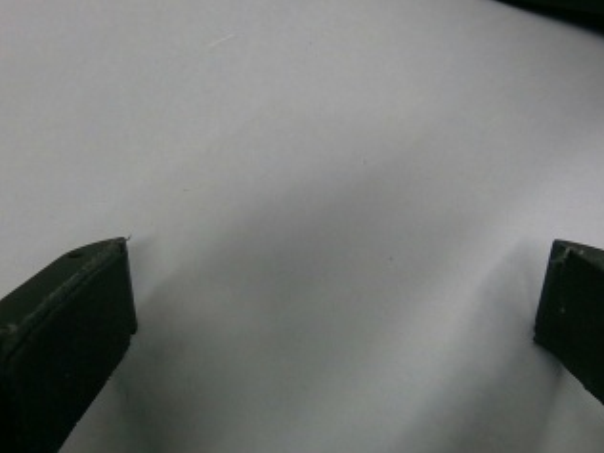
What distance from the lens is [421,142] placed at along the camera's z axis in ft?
0.420

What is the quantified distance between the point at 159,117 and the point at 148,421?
88 millimetres

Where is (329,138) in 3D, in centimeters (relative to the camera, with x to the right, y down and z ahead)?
(0.9, -2.7, 12.8)

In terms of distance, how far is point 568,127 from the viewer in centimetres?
13.0

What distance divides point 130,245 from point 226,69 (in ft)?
0.221

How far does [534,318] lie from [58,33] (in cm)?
17.9

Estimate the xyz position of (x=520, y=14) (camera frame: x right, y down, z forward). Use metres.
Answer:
(0.080, -0.078, 0.151)

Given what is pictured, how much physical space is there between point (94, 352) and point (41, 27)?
13.4cm

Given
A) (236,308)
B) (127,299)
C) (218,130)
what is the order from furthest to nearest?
1. (218,130)
2. (236,308)
3. (127,299)

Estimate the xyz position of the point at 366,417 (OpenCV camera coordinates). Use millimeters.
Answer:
(15, 44, 96)

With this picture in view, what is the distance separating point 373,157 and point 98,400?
95mm

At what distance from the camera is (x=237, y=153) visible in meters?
0.126

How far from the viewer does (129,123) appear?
13.1 centimetres

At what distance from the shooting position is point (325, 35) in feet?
0.481

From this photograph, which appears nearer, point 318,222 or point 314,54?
point 318,222

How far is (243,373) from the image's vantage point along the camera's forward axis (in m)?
0.100

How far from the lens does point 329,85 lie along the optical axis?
0.450 ft

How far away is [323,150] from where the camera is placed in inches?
4.99

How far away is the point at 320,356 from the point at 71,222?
79 millimetres

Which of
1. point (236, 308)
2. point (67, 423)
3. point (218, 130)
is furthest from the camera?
point (218, 130)

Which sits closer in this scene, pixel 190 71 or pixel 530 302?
pixel 530 302

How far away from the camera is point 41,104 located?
0.440 feet
